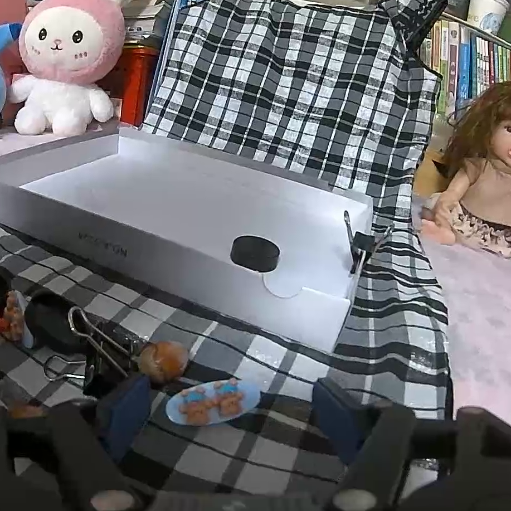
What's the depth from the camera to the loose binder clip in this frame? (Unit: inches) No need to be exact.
Roughly 6 in
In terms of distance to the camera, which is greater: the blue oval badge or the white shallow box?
The white shallow box
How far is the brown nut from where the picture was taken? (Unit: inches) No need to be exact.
Roughly 7 in
